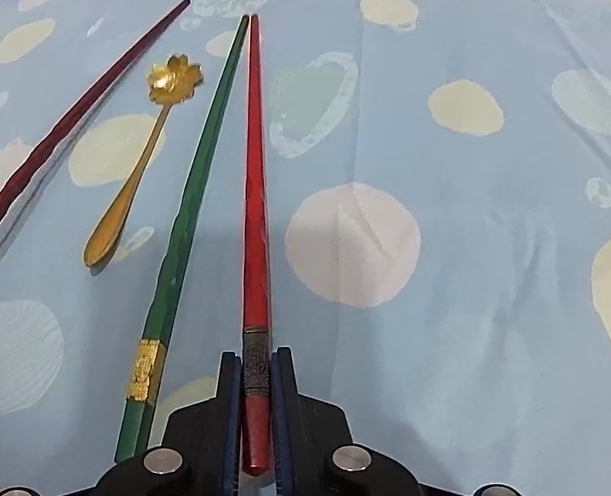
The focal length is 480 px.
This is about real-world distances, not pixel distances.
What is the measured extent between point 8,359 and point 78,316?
32mm

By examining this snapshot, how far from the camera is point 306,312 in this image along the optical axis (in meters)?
0.147

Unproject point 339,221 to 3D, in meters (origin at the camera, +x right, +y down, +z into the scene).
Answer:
(0.012, -0.009, 0.165)

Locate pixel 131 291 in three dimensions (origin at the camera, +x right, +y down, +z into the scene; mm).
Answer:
(-59, 15, 155)

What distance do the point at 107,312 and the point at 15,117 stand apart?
154 millimetres

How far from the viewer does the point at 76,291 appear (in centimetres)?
15.7

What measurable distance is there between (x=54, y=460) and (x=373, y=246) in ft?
0.407

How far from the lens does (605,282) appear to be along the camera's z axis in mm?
141

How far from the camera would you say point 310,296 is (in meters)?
0.149

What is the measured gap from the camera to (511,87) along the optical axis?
19.9cm

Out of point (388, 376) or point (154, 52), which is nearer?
point (388, 376)

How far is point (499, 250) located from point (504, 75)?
102 millimetres

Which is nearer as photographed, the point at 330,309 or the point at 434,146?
the point at 330,309

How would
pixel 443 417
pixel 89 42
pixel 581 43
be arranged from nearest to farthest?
pixel 443 417 < pixel 581 43 < pixel 89 42

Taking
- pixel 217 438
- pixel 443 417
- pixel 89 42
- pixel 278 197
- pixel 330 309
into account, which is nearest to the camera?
pixel 217 438

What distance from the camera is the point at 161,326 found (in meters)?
0.143

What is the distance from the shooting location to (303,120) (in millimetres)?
195

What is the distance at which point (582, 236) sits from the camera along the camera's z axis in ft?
0.499

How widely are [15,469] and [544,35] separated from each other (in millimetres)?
310

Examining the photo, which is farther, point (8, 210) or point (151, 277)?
point (8, 210)

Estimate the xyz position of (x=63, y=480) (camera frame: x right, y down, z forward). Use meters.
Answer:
(-0.071, 0.071, 0.118)

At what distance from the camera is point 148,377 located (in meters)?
0.133

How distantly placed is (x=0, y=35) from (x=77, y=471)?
0.342 m
